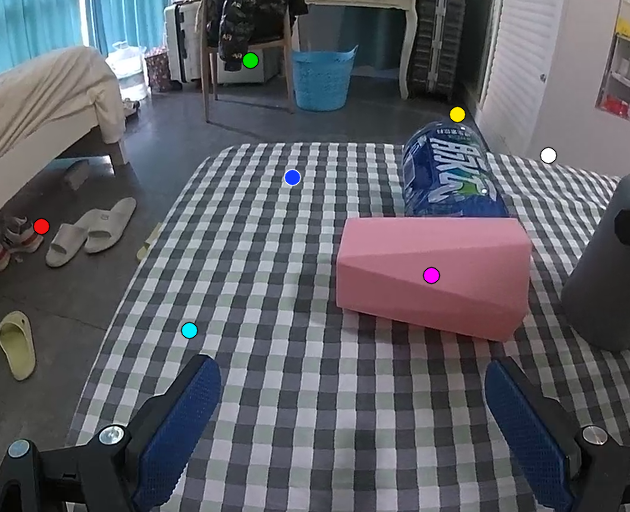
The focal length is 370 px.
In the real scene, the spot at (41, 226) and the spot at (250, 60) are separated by 1658 mm, point to point.
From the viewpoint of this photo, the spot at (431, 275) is 166 mm away.
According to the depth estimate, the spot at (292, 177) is 322 mm from the camera.
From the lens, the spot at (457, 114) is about 1907 mm away.
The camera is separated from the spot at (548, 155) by 1029 mm.
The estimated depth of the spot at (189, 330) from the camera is 199 mm.
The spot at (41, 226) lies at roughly 1151 mm from the camera.
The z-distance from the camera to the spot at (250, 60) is 2146 mm.
